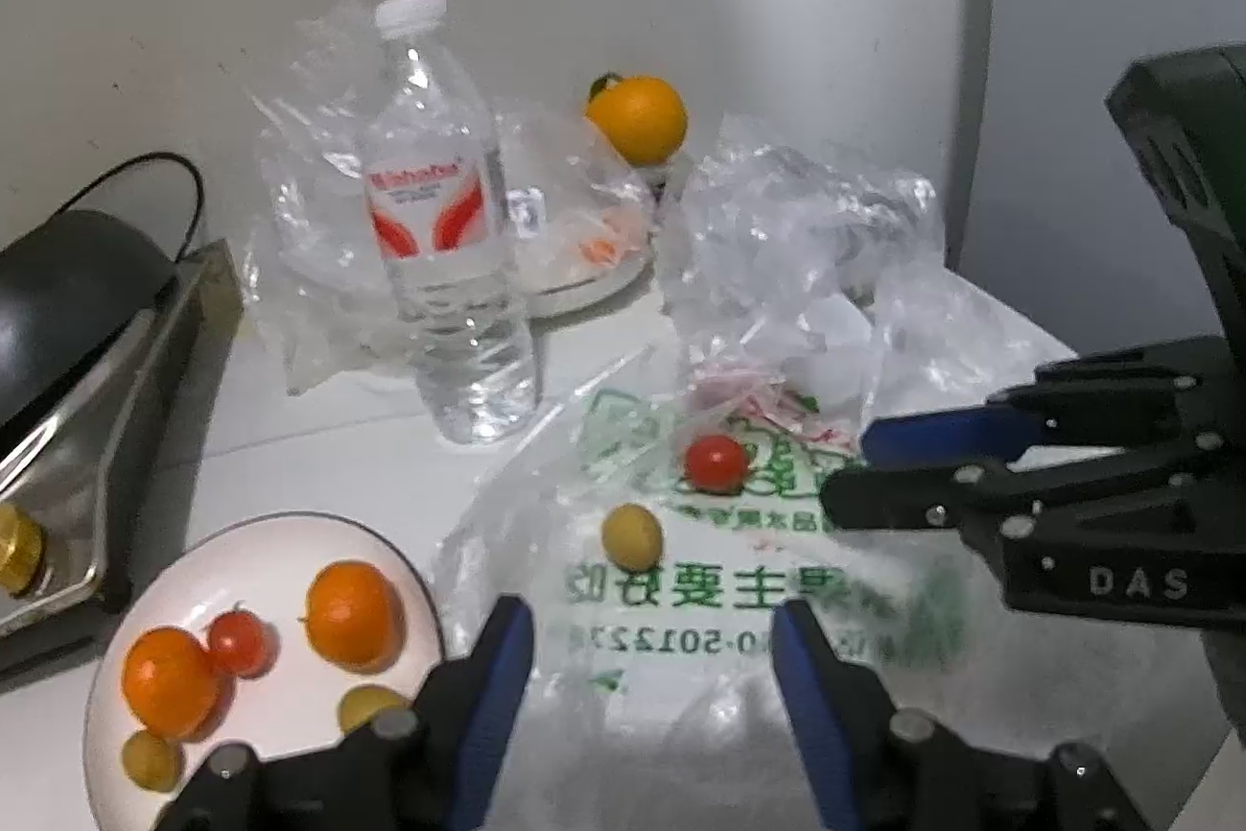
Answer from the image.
Does the red tomato at column 712, row 463 fit in 0.056 m of space side to side? Yes or no? Yes.
Please tell me the depth of the orange at column 355, row 624 as seen from the camera. (Unit: metres) Digits only. 0.181
Pick the nearer of the red tomato at column 712, row 463 and the yellow fruit at column 643, row 117. red tomato
How far off is the orange at column 355, row 624 from the white plate at column 259, row 567? (Unit: metres) Digits only. 0.082
